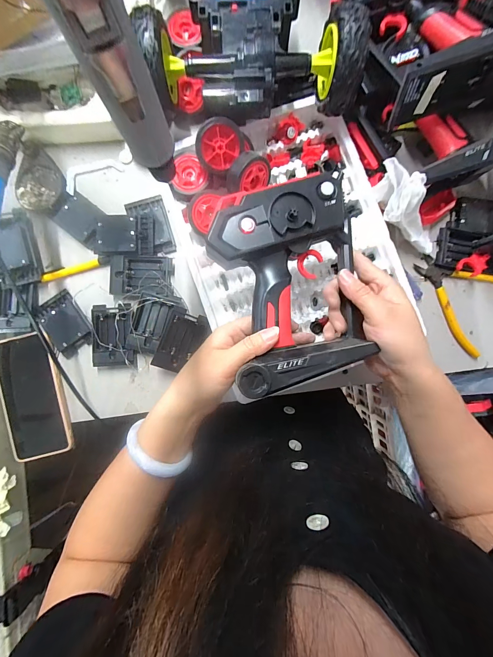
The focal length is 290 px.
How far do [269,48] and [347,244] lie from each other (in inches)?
8.86

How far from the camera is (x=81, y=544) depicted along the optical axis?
11.26 inches

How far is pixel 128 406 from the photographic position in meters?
0.401

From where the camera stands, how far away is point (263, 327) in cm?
28.0

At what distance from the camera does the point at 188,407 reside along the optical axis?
269mm

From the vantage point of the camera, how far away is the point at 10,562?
381mm

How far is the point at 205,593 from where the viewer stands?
15.5 cm

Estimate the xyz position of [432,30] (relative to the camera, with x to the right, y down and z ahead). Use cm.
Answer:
(20.9, -33.5, 32.9)

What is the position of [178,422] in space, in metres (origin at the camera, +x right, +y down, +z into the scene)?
(-0.065, 0.090, 0.278)

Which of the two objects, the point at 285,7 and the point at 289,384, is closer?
the point at 289,384

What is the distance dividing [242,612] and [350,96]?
455 millimetres

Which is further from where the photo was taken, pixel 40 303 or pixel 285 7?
pixel 40 303

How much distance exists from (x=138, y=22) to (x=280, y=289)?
0.970ft

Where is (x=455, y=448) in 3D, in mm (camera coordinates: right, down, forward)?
(205, 117, 287)

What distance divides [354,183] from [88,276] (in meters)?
0.381

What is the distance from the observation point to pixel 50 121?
0.384 m

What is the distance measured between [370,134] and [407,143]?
0.284 feet

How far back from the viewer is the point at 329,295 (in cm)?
30.2

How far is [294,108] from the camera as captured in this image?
383 millimetres

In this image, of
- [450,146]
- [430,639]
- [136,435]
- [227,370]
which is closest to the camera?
[430,639]

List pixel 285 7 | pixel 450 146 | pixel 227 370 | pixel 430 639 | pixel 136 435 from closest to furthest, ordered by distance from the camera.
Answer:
pixel 430 639 < pixel 227 370 < pixel 136 435 < pixel 285 7 < pixel 450 146

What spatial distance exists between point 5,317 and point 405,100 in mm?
554

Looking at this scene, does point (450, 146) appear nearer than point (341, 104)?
No
